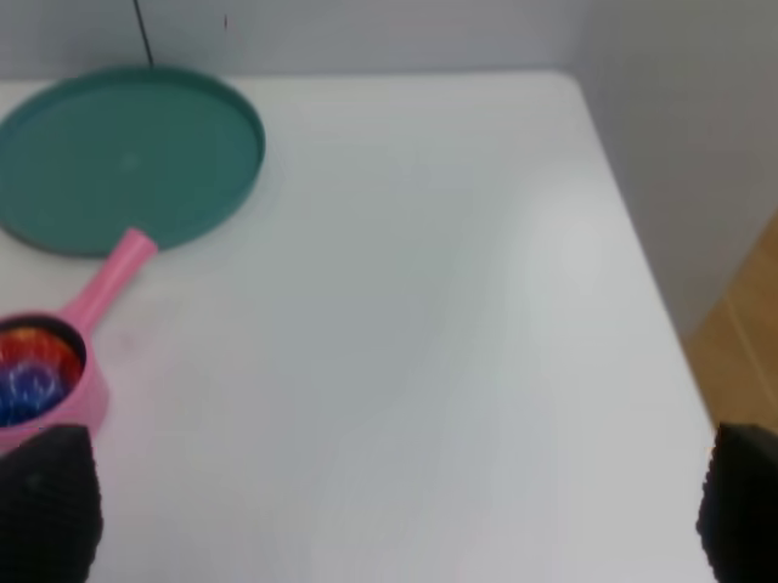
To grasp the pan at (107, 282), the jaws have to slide left.
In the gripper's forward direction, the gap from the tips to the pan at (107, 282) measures 336 millimeters.
